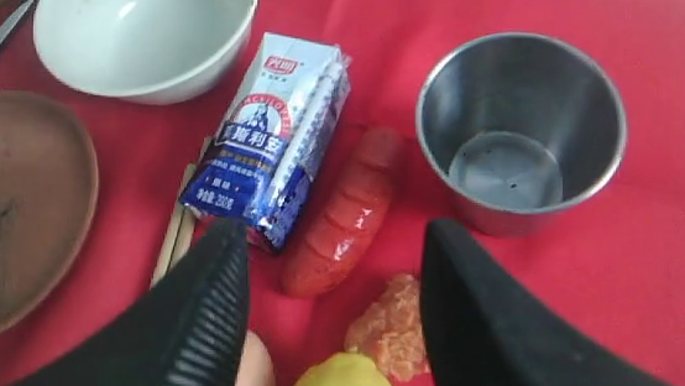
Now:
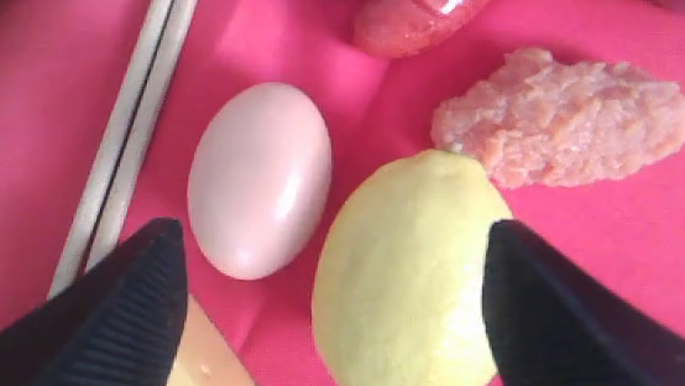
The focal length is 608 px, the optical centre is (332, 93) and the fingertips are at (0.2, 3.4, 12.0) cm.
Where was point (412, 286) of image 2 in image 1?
out of view
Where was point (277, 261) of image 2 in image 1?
out of view
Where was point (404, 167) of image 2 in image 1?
[317, 368]
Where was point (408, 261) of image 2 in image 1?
out of view
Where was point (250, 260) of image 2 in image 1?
out of view
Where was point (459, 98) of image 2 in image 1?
[360, 317]
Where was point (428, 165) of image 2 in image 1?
[330, 362]
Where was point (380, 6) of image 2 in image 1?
[294, 262]
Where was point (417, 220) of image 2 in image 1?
out of view
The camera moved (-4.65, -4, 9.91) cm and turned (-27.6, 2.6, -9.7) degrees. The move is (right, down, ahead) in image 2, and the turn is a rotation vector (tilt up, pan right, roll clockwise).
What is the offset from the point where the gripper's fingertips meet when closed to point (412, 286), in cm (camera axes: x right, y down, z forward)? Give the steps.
Same point in image 1: out of view, so can't triangulate
Depth by eye ≈ 15.0 cm
Right of the camera = (x - centre x) × depth / focal length = (412 - 332) × 15.0 / 608 = 2.0 cm
Down from the camera = (y - centre y) × depth / focal length = (286 - 93) × 15.0 / 608 = 4.8 cm
From the fingertips = (right, down, depth) - fingertips = (2.0, 4.8, 15.0) - (0.2, 3.4, 12.0) = (1.8, 1.4, 3.0) cm
Between the fingers? no
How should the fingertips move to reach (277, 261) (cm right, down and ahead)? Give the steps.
Same point in image 1: out of view, so can't triangulate
Depth by eye ≈ 17.4 cm
Right of the camera = (x - centre x) × depth / focal length = (277 - 332) × 17.4 / 608 = -1.6 cm
Down from the camera = (y - centre y) × depth / focal length = (261 - 93) × 17.4 / 608 = 4.8 cm
From the fingertips = (right, down, depth) - fingertips = (-1.6, 4.8, 17.4) - (0.2, 3.4, 12.0) = (-1.8, 1.4, 5.4) cm
Between the fingers? no
